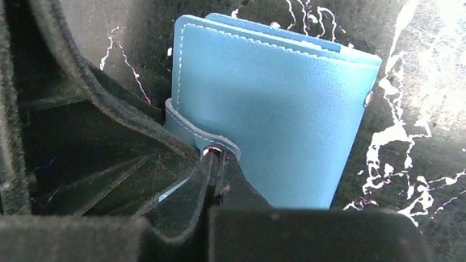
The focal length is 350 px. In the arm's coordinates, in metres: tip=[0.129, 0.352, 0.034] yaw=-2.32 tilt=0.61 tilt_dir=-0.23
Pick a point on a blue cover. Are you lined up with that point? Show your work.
Blue cover: at (273, 85)
Spot straight below the gripper: (234, 141)
Offset right in the image ≈ 0.021 m
Offset up in the image ≈ 0.033 m
Image right, in the arm's axes = (cos(yaw), sin(yaw)) = (cos(-2.32), sin(-2.32)) = (-0.681, -0.732)
Image up, in the arm's axes = (-sin(yaw), cos(yaw)) = (0.732, -0.681)
Move = offset right × image right + offset up × image up = 0.021 × (-0.681, -0.732) + 0.033 × (0.732, -0.681) = (0.010, -0.038) m
New position = tip + move = (0.129, 0.352) + (0.010, -0.038) = (0.139, 0.314) m
Distance to move = √(0.010² + (-0.038)²) = 0.039 m
Lined up (within 0.02 m)? 0.039 ≥ 0.02, so no
